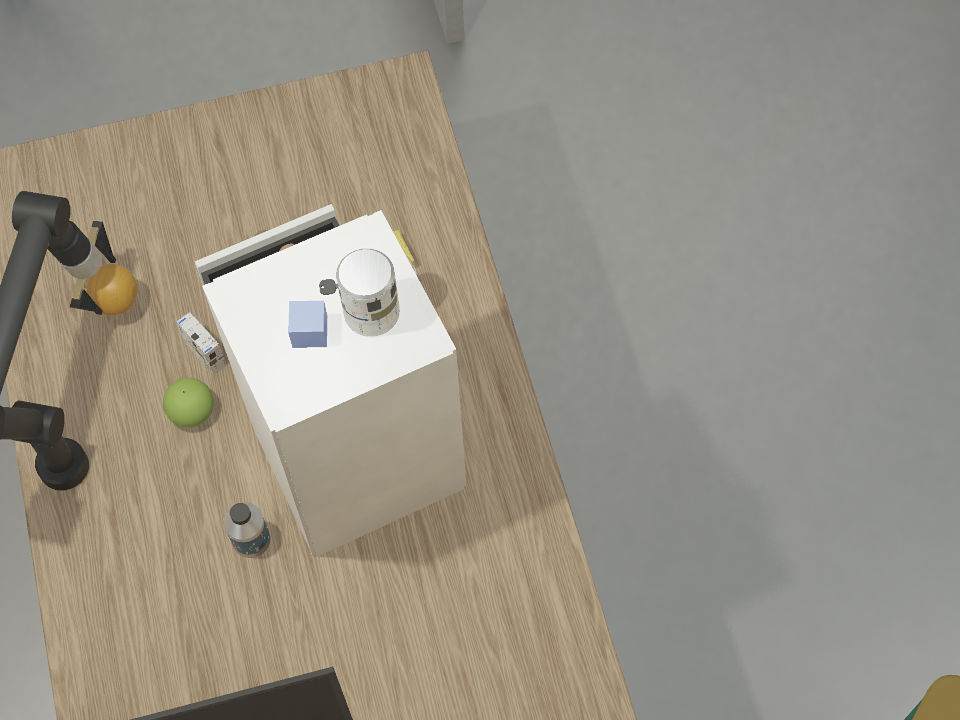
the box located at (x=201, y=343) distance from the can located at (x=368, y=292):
2.1 ft
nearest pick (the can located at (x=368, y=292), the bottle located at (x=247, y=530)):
The can
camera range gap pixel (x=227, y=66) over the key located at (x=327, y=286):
5.2 ft
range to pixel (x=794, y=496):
10.7 ft
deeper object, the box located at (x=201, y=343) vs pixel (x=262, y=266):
The box located at (x=201, y=343)
